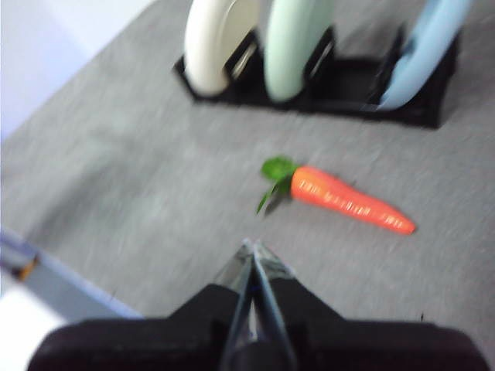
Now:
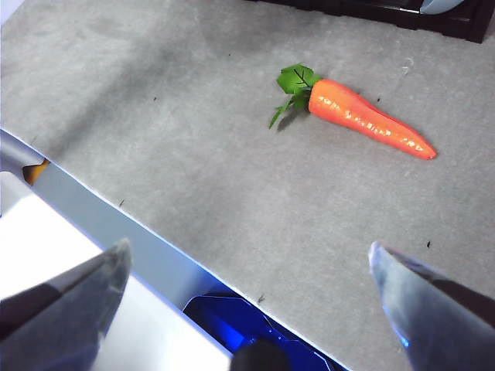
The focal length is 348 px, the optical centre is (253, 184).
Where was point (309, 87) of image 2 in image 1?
[291, 175]
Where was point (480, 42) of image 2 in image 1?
[437, 128]
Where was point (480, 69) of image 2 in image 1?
[441, 151]
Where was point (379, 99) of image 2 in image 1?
[355, 182]
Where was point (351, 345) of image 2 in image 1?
out of view
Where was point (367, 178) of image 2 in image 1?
[354, 255]
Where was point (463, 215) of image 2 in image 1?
[451, 285]
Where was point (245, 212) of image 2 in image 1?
hidden
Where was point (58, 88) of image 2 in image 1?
[55, 190]
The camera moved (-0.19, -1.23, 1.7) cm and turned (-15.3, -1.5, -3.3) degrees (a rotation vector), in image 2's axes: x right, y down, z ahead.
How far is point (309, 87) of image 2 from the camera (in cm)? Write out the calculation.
Same point in image 1: (291, 175)
Lens distortion: small
Without the rotation = (291, 175) rotated by (15.3, 1.5, 3.3) degrees = (305, 82)
Disparity in y = 82 - 87 = -5 px, too small to triangulate
Depth: about 38.8 cm
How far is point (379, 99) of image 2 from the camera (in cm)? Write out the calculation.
Same point in image 1: (355, 182)
Lens distortion: small
Without the rotation = (355, 182) rotated by (15.3, 1.5, 3.3) degrees = (372, 93)
Disparity in x = 372 - 379 = -7 px, too small to triangulate
Depth: about 38.9 cm
